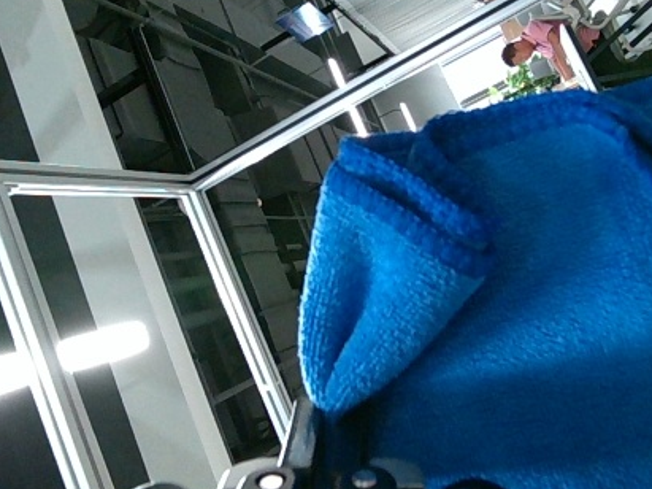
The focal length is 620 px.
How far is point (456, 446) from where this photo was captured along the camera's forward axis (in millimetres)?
148

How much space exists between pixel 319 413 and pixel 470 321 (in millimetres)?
43

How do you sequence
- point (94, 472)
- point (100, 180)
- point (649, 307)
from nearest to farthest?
point (649, 307) < point (94, 472) < point (100, 180)

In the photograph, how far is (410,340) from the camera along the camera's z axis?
14.5 cm

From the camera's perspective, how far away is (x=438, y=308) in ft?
0.470

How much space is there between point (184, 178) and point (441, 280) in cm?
131.9

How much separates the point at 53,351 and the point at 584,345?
0.902 m

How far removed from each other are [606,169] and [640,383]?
0.173 ft

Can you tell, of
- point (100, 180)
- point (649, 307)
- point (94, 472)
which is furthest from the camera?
point (100, 180)

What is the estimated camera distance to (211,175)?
1.401m

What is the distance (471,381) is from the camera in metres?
0.151

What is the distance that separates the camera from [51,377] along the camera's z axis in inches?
35.23

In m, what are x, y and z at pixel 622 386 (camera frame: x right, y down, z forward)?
(0.070, 0.034, 0.141)

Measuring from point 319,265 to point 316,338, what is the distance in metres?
0.018

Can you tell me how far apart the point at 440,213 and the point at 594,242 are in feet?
0.137

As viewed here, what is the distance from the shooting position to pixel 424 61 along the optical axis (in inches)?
47.04

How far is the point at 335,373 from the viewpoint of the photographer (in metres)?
0.149

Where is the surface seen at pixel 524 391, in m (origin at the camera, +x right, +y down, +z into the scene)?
(0.048, 0.035, 0.147)

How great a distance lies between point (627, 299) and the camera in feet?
0.474

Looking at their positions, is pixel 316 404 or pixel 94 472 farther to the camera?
pixel 94 472

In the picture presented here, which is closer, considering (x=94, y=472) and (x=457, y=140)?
(x=457, y=140)

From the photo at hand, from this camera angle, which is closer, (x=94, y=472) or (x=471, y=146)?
(x=471, y=146)

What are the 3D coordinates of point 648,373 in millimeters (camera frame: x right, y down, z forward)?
(76, 31, 140)
